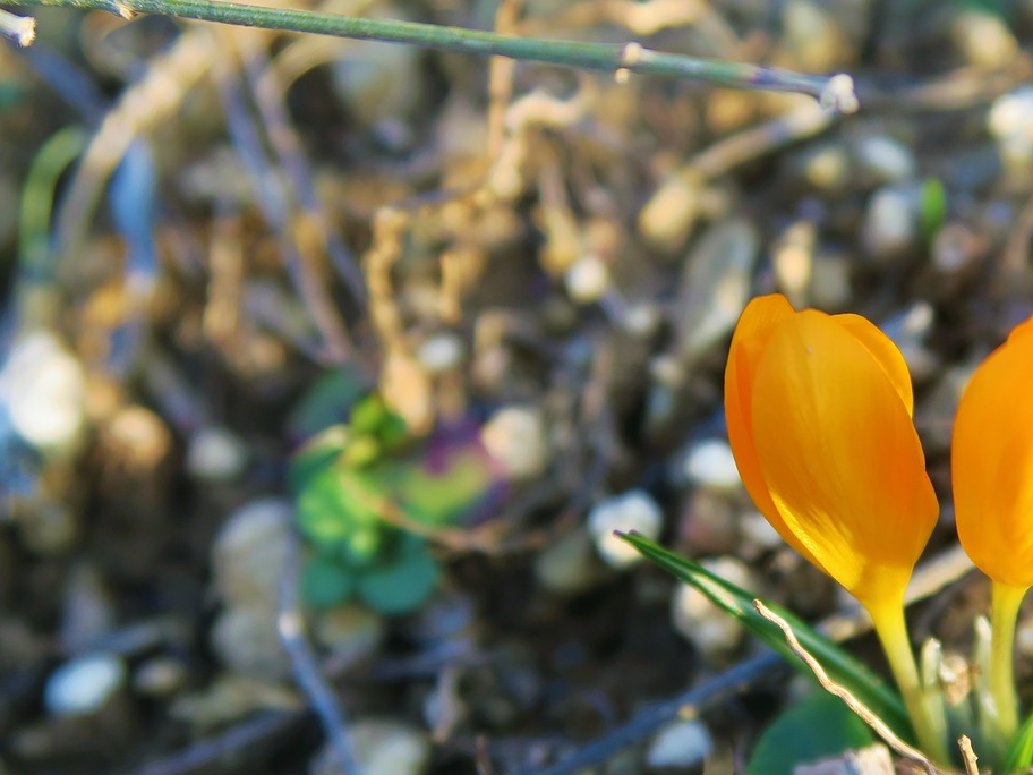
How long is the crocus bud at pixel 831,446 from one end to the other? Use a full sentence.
Tip to tip, the crocus bud at pixel 831,446 measures about 3.2 centimetres.
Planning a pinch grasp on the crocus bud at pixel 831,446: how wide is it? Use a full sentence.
In reality, the crocus bud at pixel 831,446 is 1.7 centimetres wide.
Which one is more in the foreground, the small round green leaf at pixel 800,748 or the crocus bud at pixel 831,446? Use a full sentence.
Of the small round green leaf at pixel 800,748 and the crocus bud at pixel 831,446, the lower depth value goes to the crocus bud.
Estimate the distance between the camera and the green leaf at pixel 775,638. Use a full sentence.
Along the camera's viewing axis, the green leaf at pixel 775,638 is 16.3 centimetres out.
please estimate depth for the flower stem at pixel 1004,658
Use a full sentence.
The flower stem at pixel 1004,658 is at a depth of 16.2 centimetres.
